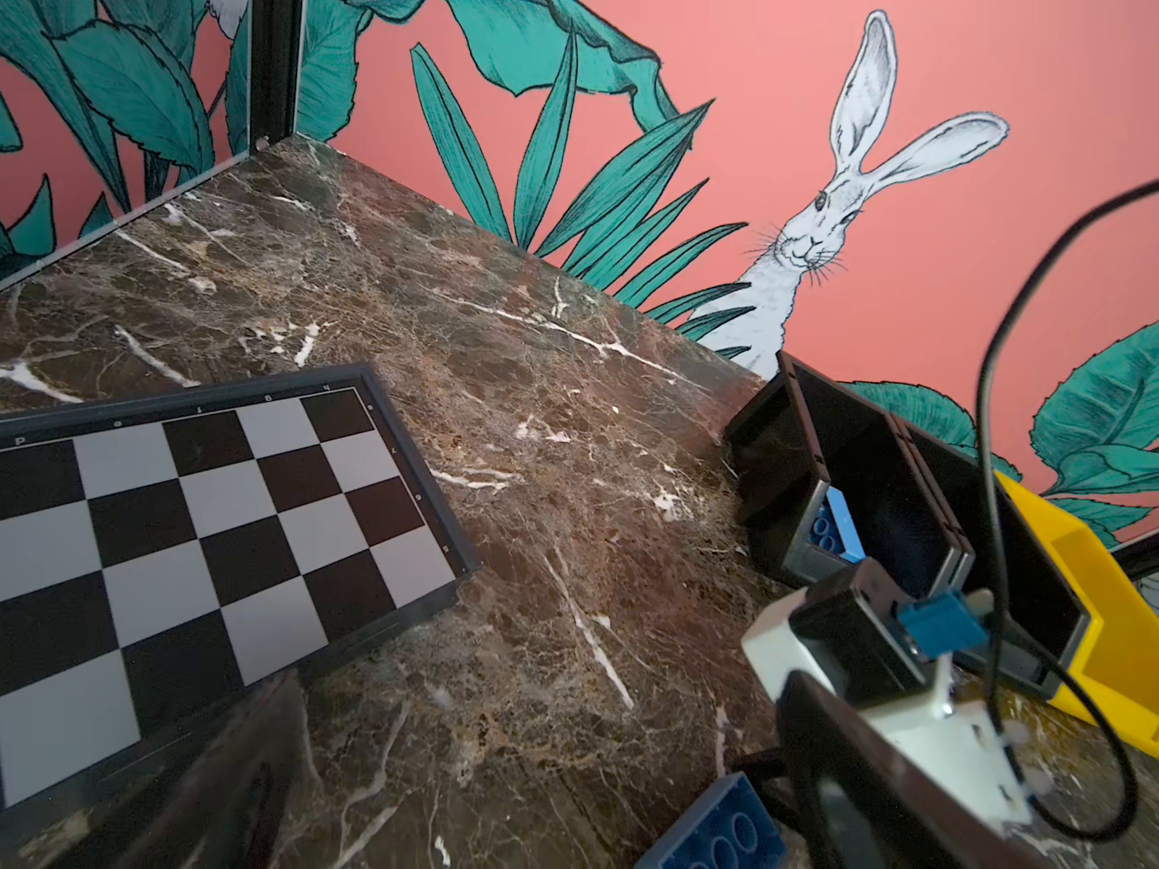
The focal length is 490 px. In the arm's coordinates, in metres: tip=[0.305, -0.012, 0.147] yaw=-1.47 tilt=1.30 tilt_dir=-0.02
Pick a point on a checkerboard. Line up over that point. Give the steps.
Checkerboard: at (106, 559)
Where the gripper would land: (375, 829)
Offset right in the image ~ -0.111 m
Offset up in the image ~ 0.056 m
Image right, in the arm's axes = (cos(yaw), sin(yaw)) = (cos(-1.47), sin(-1.47)) = (0.101, -0.995)
Image up, in the arm's axes = (-sin(yaw), cos(yaw)) = (0.995, 0.101)
Move = offset right * image right + offset up * image up = -0.111 * (0.101, -0.995) + 0.056 * (0.995, 0.101) = (0.045, 0.116) m
Target = tip + move = (0.305, -0.012) + (0.045, 0.116) = (0.350, 0.104) m
Length of the move = sqrt(0.045**2 + 0.116**2) = 0.124 m
Lined up before moving (within 0.02 m)? 0.124 >= 0.02, so no
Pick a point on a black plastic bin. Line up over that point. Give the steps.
Black plastic bin: at (810, 439)
Where the gripper would land: (375, 829)
Offset right in the image ~ 0.236 m
Offset up in the image ~ 0.200 m
Image right, in the arm's axes = (cos(yaw), sin(yaw)) = (cos(-1.47), sin(-1.47)) = (0.101, -0.995)
Image up, in the arm's axes = (-sin(yaw), cos(yaw)) = (0.995, 0.101)
Move = offset right * image right + offset up * image up = 0.236 * (0.101, -0.995) + 0.200 * (0.995, 0.101) = (0.223, -0.215) m
Target = tip + move = (0.305, -0.012) + (0.223, -0.215) = (0.528, -0.227) m
Length of the move = sqrt(0.223**2 + (-0.215)**2) = 0.310 m
Lined up before moving (within 0.02 m)? 0.310 >= 0.02, so no
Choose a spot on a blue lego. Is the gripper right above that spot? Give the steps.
Blue lego: at (724, 834)
Where the gripper would land: (375, 829)
Offset right in the image ~ 0.145 m
Offset up in the image ~ 0.002 m
Image right, in the arm's axes = (cos(yaw), sin(yaw)) = (cos(-1.47), sin(-1.47)) = (0.101, -0.995)
Image up, in the arm's axes = (-sin(yaw), cos(yaw)) = (0.995, 0.101)
Move = offset right * image right + offset up * image up = 0.145 * (0.101, -0.995) + 0.002 * (0.995, 0.101) = (0.017, -0.144) m
Target = tip + move = (0.305, -0.012) + (0.017, -0.144) = (0.322, -0.156) m
Length of the move = sqrt(0.017**2 + (-0.144)**2) = 0.145 m
Lined up (within 0.02 m)? 0.145 >= 0.02, so no
